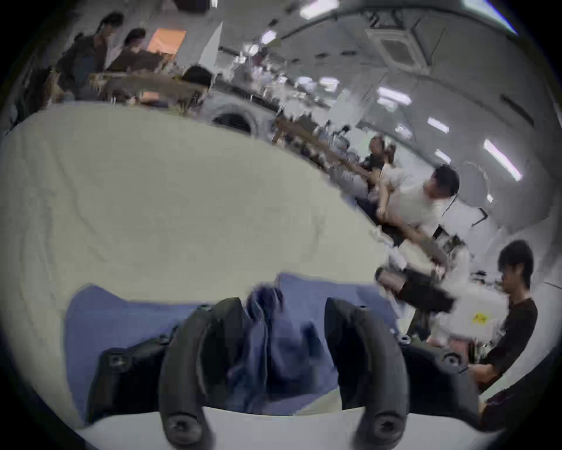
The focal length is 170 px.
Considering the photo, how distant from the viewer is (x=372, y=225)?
812mm

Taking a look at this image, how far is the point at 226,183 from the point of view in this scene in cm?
35.4

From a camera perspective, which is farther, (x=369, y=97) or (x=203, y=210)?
(x=369, y=97)

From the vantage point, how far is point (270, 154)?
777 millimetres

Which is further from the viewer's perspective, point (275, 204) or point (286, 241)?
point (275, 204)

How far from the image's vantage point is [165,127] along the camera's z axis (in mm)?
449

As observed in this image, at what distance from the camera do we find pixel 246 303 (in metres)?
0.175

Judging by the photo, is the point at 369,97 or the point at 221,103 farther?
the point at 369,97

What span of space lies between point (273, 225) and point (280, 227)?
0.053ft

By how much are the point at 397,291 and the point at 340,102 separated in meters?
7.124

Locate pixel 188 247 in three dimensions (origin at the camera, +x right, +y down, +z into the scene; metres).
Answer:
(-0.117, 0.028, 0.190)

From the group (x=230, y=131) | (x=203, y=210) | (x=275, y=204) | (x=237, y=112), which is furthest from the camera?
(x=237, y=112)

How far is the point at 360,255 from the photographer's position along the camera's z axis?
0.439 meters

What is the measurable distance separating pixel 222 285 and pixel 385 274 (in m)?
0.224

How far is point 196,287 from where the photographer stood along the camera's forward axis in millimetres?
160

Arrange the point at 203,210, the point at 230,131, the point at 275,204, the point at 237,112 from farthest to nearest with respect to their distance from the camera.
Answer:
1. the point at 237,112
2. the point at 230,131
3. the point at 275,204
4. the point at 203,210

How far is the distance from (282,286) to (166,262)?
0.153 m

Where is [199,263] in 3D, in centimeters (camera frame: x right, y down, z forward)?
(-9.8, 4.6, 18.3)

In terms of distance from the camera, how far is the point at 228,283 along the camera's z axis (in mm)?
185

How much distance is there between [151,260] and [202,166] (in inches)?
10.81

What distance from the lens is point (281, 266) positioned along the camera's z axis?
253mm

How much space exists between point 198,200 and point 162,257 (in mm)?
130

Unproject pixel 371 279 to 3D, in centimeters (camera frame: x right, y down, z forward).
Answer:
(22.9, 13.8, 36.9)
